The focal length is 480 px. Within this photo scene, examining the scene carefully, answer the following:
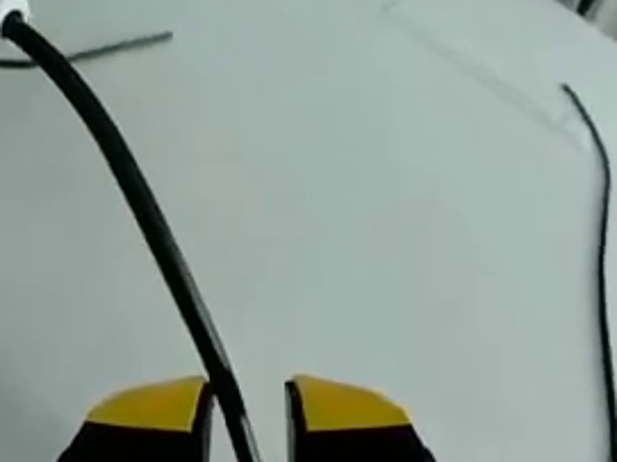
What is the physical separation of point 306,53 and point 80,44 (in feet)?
0.684

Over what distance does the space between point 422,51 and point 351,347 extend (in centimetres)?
37.4

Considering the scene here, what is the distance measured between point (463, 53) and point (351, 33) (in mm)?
151

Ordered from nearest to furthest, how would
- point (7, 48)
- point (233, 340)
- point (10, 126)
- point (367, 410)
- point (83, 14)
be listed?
point (367, 410) → point (233, 340) → point (10, 126) → point (7, 48) → point (83, 14)

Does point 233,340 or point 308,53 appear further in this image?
point 308,53

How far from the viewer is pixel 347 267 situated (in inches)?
11.56

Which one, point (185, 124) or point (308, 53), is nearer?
point (185, 124)

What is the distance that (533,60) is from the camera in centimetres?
60.5

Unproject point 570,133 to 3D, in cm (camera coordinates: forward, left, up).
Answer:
(49.8, -31.0, 9.9)

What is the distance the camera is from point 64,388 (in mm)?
198

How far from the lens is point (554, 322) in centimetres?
31.4

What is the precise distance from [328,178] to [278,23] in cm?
21.5

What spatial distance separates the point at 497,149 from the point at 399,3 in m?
0.280

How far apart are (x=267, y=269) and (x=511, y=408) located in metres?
0.173

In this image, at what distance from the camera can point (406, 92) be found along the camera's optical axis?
43.9 cm

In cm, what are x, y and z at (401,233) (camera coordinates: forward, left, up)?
(32.5, -6.3, -0.3)

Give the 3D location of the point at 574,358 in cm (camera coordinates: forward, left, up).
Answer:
(29.9, -19.0, -9.7)

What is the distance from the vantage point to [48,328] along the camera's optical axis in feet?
0.697

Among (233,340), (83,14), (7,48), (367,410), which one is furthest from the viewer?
(83,14)

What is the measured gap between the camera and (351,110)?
394 mm

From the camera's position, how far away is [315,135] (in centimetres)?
36.1

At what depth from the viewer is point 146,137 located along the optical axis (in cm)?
31.0
